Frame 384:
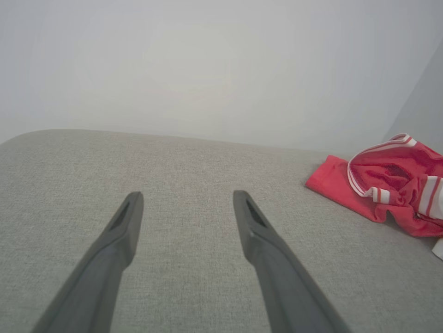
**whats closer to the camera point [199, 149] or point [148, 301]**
point [148, 301]

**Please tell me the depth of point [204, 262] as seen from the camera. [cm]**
21.4 centimeters

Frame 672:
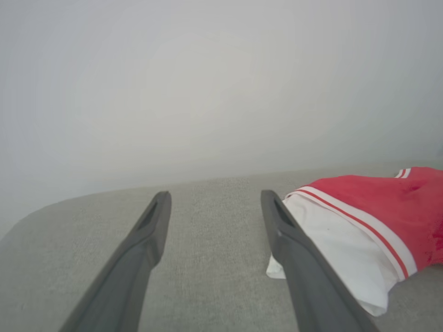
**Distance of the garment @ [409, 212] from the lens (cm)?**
20.8 centimeters

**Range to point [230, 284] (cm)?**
20.2 centimeters

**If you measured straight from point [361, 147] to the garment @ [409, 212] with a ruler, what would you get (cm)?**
42.4 centimeters

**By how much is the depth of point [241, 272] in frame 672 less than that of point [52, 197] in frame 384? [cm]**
3.5 centimeters

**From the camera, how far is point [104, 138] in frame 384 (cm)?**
40.0 centimeters

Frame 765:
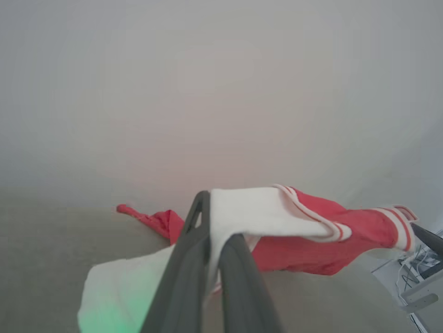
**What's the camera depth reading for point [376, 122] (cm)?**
51.3 centimeters

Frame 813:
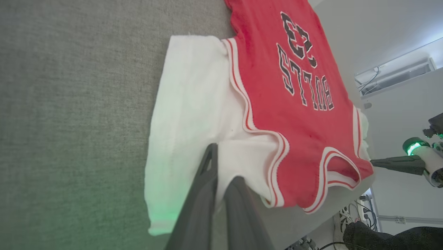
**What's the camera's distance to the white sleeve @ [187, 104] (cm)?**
12.3 centimeters

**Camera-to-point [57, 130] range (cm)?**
8.3 centimeters

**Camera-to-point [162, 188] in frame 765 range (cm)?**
47.9 centimeters

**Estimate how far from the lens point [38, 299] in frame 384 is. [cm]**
15.6 centimeters

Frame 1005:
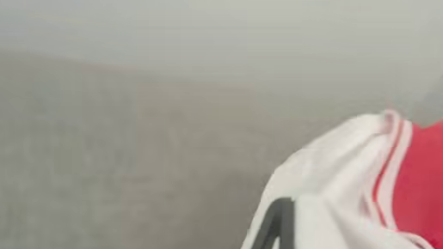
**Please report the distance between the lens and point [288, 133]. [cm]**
33.3 centimeters

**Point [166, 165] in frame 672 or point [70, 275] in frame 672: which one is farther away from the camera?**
point [166, 165] in frame 672

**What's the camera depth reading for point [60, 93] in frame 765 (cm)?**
33.3 centimeters

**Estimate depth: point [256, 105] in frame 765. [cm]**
41.7 centimeters

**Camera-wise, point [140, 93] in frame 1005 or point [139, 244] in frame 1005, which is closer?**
point [139, 244] in frame 1005

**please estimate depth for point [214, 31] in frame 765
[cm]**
33.1 centimeters

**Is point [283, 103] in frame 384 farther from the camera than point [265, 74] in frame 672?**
yes

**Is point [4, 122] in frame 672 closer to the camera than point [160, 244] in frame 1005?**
no

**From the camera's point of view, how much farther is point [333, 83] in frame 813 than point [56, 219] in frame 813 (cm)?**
25.7 centimeters

